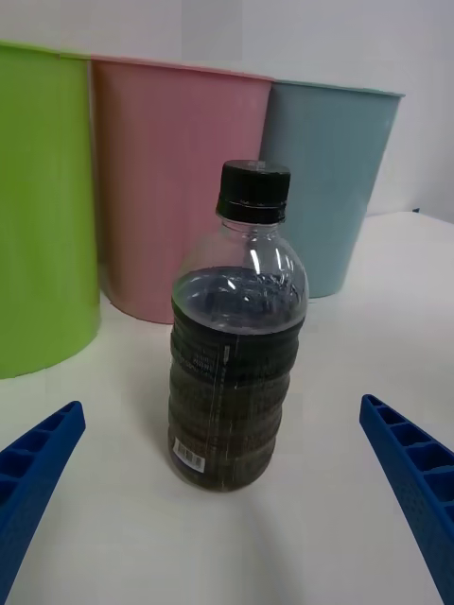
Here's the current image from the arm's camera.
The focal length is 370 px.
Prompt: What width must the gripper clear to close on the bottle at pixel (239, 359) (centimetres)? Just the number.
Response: 6.3

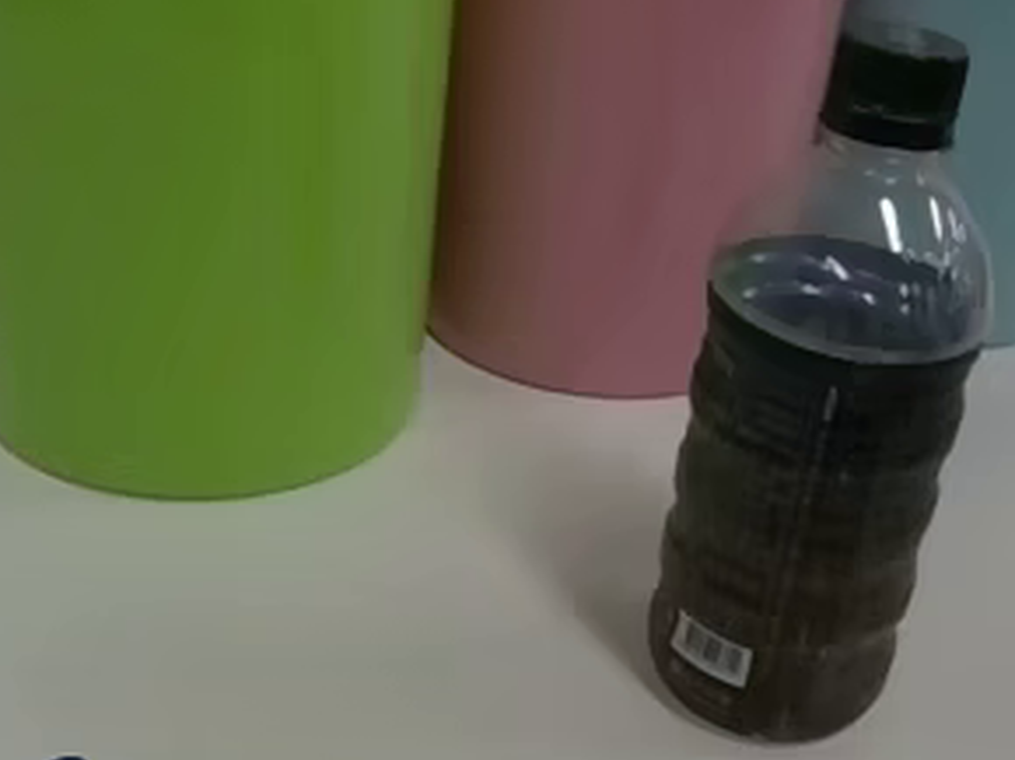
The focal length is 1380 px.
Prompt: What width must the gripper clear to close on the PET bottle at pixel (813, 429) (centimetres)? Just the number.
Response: 6.6

